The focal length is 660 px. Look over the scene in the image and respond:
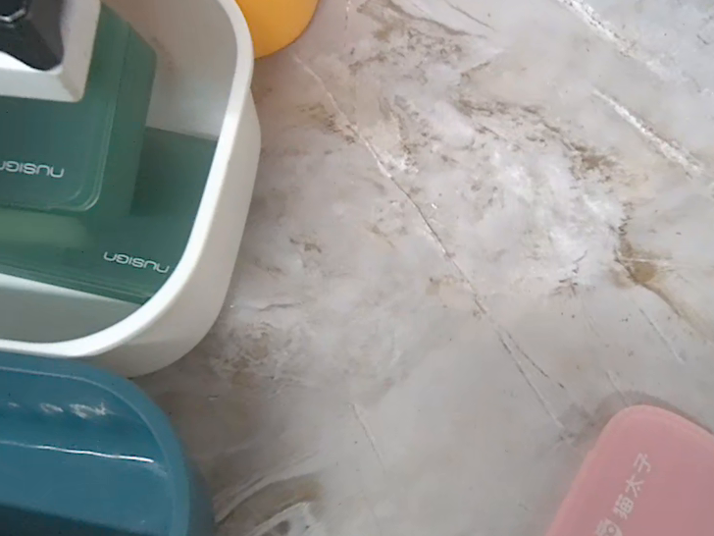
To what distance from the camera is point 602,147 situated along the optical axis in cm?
32.5

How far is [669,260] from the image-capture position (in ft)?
0.972

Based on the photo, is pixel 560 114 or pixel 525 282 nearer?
pixel 525 282

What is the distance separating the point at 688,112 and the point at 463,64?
0.122 meters

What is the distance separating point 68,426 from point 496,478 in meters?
0.171

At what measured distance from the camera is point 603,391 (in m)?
0.275

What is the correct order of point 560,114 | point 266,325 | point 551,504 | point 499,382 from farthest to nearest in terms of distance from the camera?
point 560,114 → point 266,325 → point 499,382 → point 551,504

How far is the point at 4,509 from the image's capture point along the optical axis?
0.280 metres

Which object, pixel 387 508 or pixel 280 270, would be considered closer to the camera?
pixel 387 508

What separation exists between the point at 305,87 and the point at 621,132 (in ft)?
0.538

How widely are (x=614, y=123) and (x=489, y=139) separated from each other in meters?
0.066

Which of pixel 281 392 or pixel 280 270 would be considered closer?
pixel 281 392

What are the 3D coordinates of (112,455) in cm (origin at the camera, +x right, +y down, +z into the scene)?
(-9.4, 7.1, 28.2)

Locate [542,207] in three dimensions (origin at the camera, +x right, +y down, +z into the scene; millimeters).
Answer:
(93, -27, 315)

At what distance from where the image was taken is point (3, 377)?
24.2 centimetres

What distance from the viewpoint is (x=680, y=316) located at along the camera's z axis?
285 millimetres

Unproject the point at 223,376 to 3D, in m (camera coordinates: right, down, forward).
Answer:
(-0.054, 0.045, 0.298)

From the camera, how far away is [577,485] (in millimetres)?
246

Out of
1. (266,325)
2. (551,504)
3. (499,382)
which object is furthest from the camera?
(266,325)

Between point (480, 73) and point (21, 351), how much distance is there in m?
0.241

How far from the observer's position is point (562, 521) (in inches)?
9.48

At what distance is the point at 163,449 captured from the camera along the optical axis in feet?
0.707

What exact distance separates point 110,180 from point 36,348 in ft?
0.202
